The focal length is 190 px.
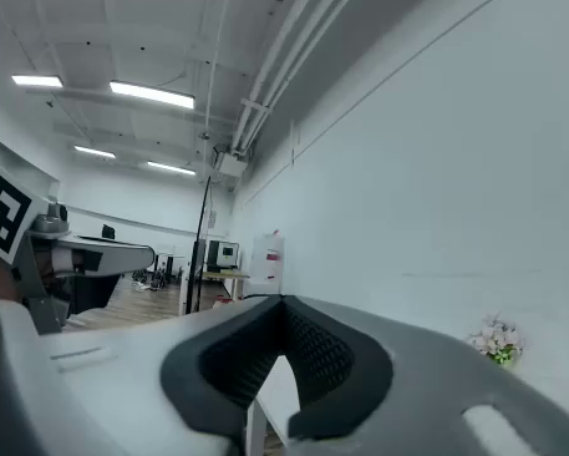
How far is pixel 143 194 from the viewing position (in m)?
4.331

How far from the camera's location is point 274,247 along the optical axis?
1818 millimetres

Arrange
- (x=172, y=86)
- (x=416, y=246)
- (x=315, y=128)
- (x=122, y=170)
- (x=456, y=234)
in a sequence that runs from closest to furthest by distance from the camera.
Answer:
(x=456, y=234) < (x=416, y=246) < (x=315, y=128) < (x=172, y=86) < (x=122, y=170)

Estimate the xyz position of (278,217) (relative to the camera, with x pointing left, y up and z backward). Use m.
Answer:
(0.069, 0.116, -2.080)

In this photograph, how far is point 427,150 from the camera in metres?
0.651

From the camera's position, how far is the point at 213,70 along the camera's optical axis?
1.537 metres

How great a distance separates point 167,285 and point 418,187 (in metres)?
4.694

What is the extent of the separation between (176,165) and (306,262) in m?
4.381

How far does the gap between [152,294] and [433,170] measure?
4180 millimetres

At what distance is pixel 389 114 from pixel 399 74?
0.852ft

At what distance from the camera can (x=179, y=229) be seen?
465.4 centimetres

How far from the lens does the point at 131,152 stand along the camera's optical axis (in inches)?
148.20

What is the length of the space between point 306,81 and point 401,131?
173.1 cm

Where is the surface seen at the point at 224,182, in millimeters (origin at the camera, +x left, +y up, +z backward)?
(1684, 1258, -5045)

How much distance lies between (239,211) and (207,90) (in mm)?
2502

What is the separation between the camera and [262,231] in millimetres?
2516

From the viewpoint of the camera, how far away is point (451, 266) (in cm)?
54.6

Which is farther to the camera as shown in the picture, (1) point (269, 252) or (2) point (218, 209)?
(2) point (218, 209)

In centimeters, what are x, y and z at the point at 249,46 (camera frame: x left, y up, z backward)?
(43.8, 221.6, -169.2)

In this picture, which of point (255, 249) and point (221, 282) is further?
point (221, 282)

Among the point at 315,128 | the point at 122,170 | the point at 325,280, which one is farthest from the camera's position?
the point at 122,170

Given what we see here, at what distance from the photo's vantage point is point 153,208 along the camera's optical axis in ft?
14.511

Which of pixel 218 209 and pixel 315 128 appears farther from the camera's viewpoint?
pixel 218 209
